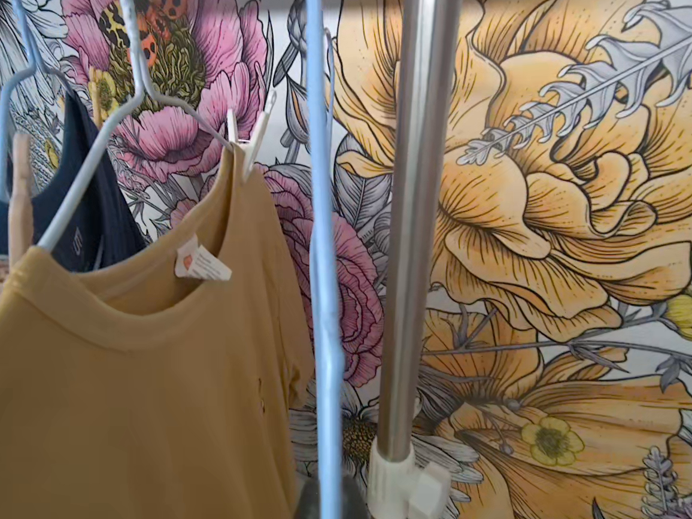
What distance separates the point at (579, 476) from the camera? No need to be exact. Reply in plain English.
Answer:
Looks like 45 cm.
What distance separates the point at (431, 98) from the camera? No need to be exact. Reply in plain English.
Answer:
Looks like 15 cm.
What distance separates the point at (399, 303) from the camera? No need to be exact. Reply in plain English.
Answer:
Looks like 19 cm.
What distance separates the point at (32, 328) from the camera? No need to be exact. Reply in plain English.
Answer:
Looks like 11 cm.
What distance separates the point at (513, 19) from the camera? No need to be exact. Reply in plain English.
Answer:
Looks like 31 cm.
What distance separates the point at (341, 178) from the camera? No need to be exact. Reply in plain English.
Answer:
Looks like 43 cm.
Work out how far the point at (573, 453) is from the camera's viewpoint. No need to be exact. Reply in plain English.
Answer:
About 44 cm from the camera.
